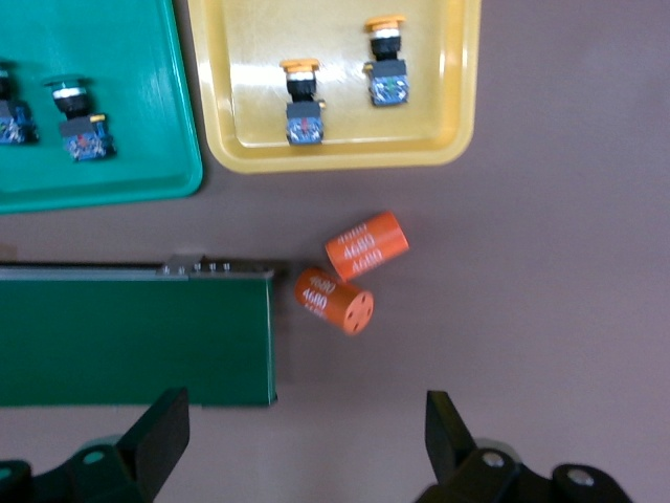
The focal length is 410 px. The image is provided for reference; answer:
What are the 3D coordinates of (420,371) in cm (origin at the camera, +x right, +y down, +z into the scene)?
(10.7, 15.3, 52.5)

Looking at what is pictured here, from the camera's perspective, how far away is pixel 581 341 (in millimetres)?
521

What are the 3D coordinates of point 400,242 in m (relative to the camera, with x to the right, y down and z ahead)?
(0.067, -0.011, 0.434)

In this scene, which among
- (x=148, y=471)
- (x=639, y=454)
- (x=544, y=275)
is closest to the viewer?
(x=148, y=471)

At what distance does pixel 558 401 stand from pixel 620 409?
9.2 cm

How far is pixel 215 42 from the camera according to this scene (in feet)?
1.249

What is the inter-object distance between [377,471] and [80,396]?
1.294 feet

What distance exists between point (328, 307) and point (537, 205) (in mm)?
266

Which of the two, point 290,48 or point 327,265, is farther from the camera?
point 327,265

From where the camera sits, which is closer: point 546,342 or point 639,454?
point 546,342

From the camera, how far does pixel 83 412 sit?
1.710ft

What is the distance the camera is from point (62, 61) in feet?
1.293

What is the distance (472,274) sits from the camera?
19.12 inches

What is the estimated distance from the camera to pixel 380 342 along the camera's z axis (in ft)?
1.667

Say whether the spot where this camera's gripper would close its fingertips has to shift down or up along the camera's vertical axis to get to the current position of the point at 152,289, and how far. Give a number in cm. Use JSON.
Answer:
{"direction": "up", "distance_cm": 2.4}

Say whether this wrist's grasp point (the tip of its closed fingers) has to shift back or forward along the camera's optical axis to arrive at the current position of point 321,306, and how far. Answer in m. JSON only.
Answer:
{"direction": "forward", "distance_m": 0.270}

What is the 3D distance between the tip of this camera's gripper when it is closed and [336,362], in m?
0.359

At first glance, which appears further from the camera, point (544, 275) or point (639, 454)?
point (639, 454)

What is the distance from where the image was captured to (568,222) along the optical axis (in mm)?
470

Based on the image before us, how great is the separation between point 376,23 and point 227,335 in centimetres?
33.6

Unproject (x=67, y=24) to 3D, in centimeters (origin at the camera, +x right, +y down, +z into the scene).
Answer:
(-25.9, -21.9, 38.5)

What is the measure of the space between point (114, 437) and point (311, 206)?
409 mm

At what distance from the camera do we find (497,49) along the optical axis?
0.409 m

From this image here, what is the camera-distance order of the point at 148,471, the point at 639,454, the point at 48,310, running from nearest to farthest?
1. the point at 148,471
2. the point at 48,310
3. the point at 639,454

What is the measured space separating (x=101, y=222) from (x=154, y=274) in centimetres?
10.6

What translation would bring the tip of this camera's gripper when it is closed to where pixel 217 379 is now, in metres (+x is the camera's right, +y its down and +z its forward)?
(-0.119, 0.076, 0.271)

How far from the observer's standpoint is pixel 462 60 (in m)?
0.390
